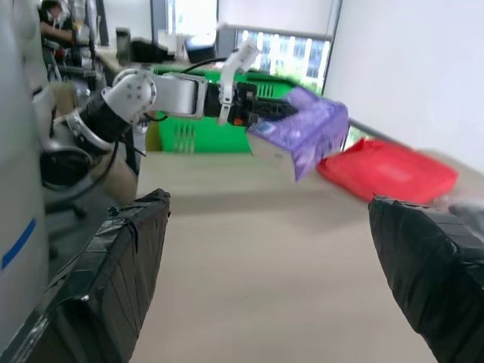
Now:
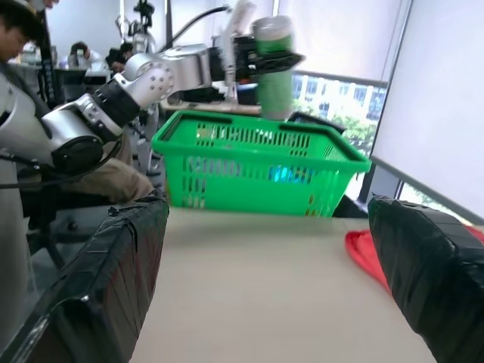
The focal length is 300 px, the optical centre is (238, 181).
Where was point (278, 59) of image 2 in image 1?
moved
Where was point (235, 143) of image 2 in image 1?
hidden
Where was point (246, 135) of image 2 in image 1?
hidden
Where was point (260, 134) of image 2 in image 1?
hidden
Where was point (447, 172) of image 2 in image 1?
[385, 112]
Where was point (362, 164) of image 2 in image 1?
hidden
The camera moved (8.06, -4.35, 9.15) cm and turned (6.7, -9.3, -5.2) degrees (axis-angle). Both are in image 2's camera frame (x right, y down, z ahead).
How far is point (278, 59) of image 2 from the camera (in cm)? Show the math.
Same point in image 1: it moved, so can't triangulate
Depth ≈ 37.8 cm
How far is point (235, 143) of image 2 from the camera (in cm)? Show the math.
Same point in image 1: hidden, so can't triangulate
Depth ≈ 80.5 cm
